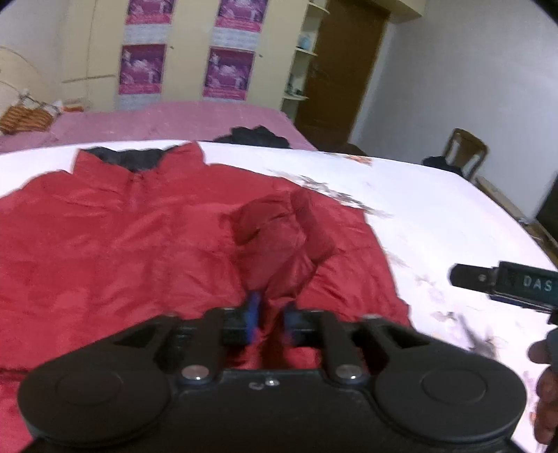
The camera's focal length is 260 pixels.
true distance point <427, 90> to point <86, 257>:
2.8 m
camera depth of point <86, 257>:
0.2 m
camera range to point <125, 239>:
0.2 m
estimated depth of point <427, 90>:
1.9 m
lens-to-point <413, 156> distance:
2.3 m
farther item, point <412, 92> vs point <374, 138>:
Point <374, 138>
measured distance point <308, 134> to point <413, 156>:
1.2 m
